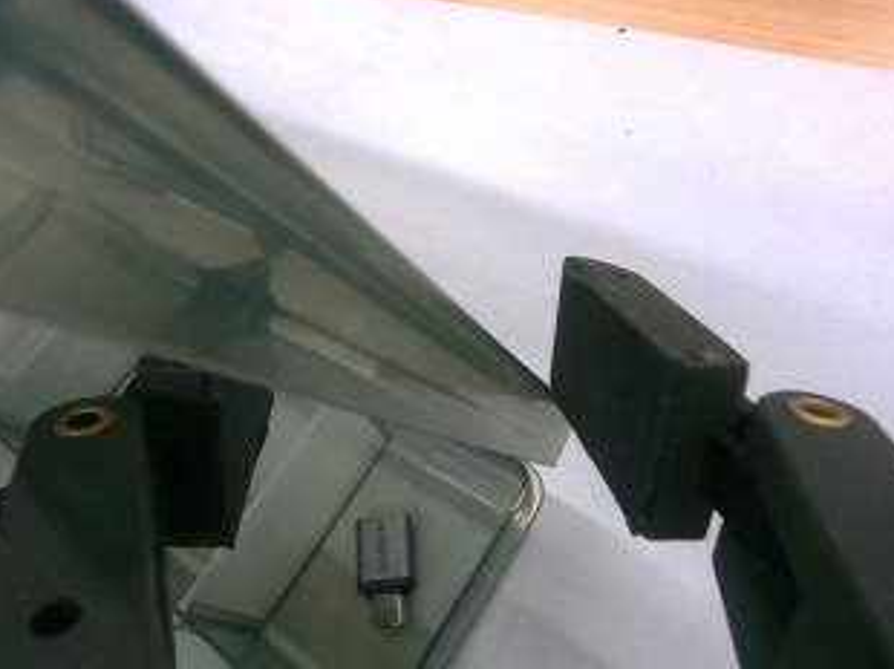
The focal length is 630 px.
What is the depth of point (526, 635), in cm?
15.0
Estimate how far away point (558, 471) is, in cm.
16.7
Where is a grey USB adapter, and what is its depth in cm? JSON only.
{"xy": [384, 532], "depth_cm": 16.2}
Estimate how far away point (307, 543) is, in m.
0.168
